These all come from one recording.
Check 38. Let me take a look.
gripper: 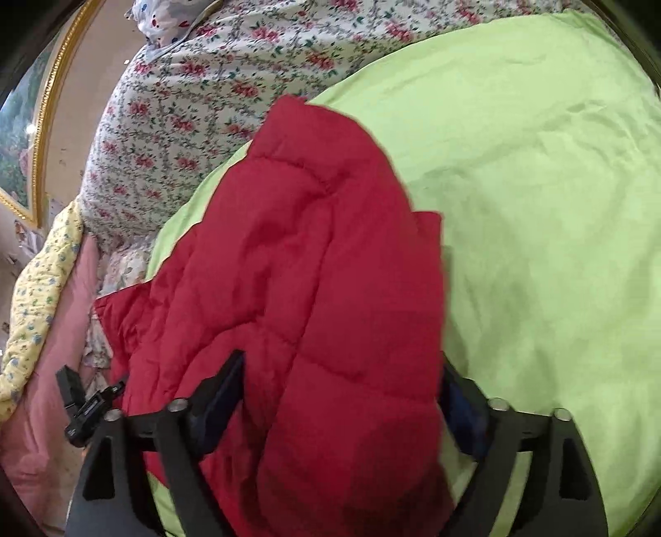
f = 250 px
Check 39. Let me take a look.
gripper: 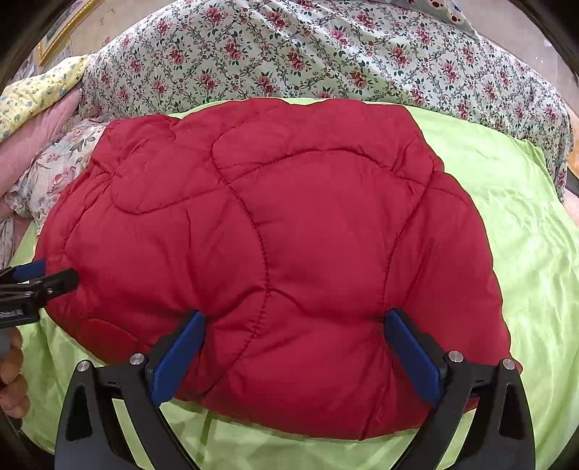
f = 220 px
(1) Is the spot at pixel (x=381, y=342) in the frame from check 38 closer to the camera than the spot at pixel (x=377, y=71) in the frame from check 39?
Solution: yes
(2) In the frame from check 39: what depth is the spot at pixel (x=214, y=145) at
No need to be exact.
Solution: about 159 mm
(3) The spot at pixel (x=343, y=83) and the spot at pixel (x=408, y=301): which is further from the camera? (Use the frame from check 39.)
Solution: the spot at pixel (x=343, y=83)
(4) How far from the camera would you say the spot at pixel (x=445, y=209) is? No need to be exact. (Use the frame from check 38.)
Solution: about 176 mm
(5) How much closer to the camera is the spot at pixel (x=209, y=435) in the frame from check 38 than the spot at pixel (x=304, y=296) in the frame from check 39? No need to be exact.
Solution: 29 mm
